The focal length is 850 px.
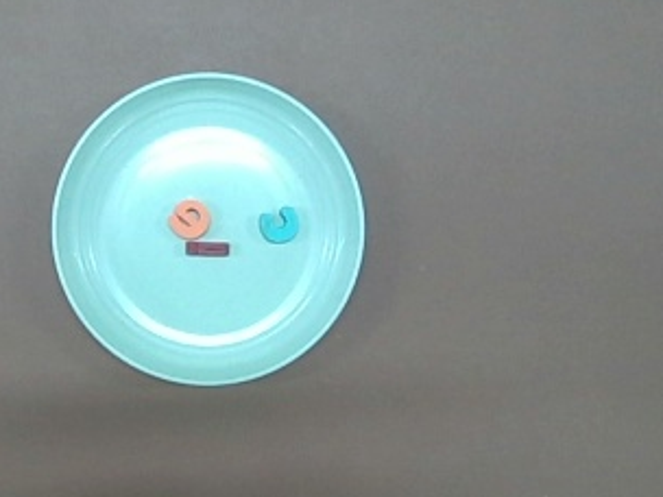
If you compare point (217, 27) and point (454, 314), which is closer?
point (217, 27)

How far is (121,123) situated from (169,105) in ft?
0.106

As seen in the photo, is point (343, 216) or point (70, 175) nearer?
point (70, 175)

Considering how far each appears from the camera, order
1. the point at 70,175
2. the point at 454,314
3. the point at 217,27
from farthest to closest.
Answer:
the point at 454,314, the point at 217,27, the point at 70,175

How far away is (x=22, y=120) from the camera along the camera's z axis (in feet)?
1.742

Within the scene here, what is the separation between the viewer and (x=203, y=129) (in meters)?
0.543

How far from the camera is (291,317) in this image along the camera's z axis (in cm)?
55.6

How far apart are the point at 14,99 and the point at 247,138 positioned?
0.153 meters

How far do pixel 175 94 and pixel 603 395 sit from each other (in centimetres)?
35.4

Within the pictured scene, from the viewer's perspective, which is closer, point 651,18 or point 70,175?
point 70,175

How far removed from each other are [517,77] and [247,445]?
0.302 meters

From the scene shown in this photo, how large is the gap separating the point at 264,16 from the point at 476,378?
279 mm

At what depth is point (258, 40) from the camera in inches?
21.86

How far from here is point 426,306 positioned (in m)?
0.585

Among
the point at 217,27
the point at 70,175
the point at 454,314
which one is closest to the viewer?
the point at 70,175

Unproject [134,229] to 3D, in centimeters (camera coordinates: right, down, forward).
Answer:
(-12.8, -1.2, 53.9)

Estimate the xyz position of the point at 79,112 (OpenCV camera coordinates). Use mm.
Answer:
(-163, -89, 537)

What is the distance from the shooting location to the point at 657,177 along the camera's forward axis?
60.7 cm

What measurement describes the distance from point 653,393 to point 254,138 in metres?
0.327

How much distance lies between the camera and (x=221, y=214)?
549 mm

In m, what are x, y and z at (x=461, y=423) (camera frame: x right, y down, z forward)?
(0.087, 0.121, 0.594)

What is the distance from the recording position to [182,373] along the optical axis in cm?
53.9

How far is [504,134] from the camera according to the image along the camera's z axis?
58.7 cm
